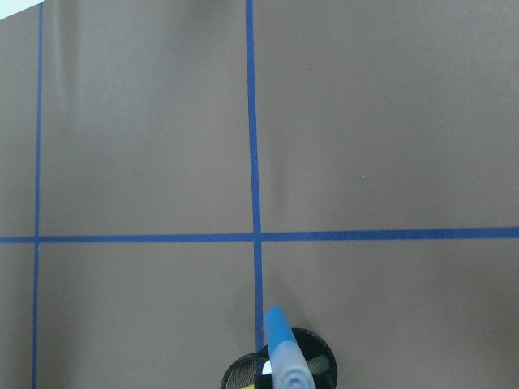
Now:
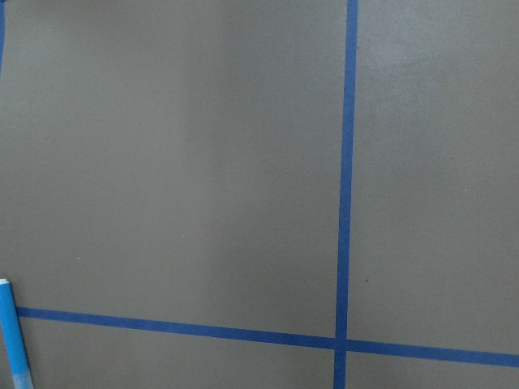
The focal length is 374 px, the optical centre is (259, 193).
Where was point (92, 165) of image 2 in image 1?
[365, 85]
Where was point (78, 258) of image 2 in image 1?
[362, 176]
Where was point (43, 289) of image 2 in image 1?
[327, 212]
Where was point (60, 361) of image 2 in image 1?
[356, 278]
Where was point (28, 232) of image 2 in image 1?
[303, 161]
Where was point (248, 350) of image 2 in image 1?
out of view
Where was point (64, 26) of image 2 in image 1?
out of view
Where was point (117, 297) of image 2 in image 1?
[413, 210]
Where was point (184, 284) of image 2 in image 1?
[495, 187]
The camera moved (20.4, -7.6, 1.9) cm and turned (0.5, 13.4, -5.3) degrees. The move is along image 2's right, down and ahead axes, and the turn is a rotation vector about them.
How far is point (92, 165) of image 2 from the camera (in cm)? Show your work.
In image 1: (365, 85)
Lens distortion: small
Without the rotation = (365, 85) rotated by (-0.5, -13.4, 5.3) degrees = (284, 99)
Shift in x = 284 − 92 = 192 px
Pixels from centre = 284 − 259 = 25 px
Depth = (focal length × move right − pixels from centre × move ahead) ÷ shift = (374 × 20.4 − 25 × 1.9) ÷ 192 = (7629.6 − 47.5) ÷ 192 = 7582.1 ÷ 192 = 39.5 cm
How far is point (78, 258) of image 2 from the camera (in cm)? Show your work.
In image 1: (362, 176)
Lens distortion: small
Without the rotation = (362, 176) rotated by (-0.5, -13.4, 5.3) degrees = (273, 185)
Shift in x = 273 − 78 = 195 px
Pixels from centre = 273 − 259 = 14 px
Depth = (focal length × move right − pixels from centre × move ahead) ÷ shift = (374 × 20.4 − 14 × 1.9) ÷ 195 = (7629.6 − 26.6) ÷ 195 = 7603 ÷ 195 = 39.0 cm
